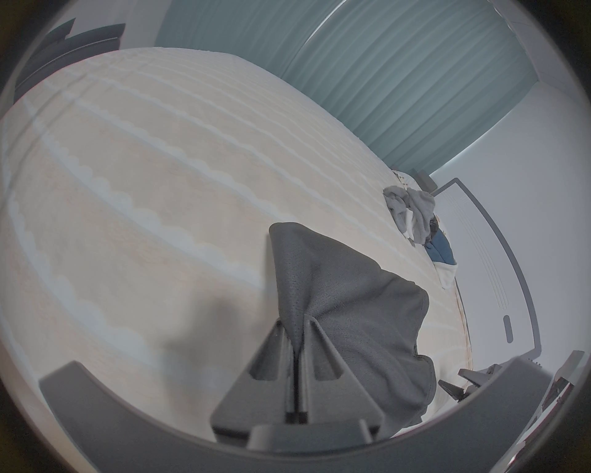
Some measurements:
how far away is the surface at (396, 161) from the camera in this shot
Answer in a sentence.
The distance from the camera to the surface at (396, 161) is 134.0 centimeters.
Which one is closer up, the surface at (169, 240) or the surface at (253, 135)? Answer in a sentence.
Comparing how far the surface at (169, 240) and the surface at (253, 135) are from the camera, the nearer is the surface at (169, 240).
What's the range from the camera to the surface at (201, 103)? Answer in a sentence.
Seen from the camera, the surface at (201, 103) lies at a depth of 18.8 centimeters.
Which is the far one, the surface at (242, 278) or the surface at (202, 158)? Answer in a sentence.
Of the two, the surface at (242, 278) and the surface at (202, 158), the farther is the surface at (202, 158).
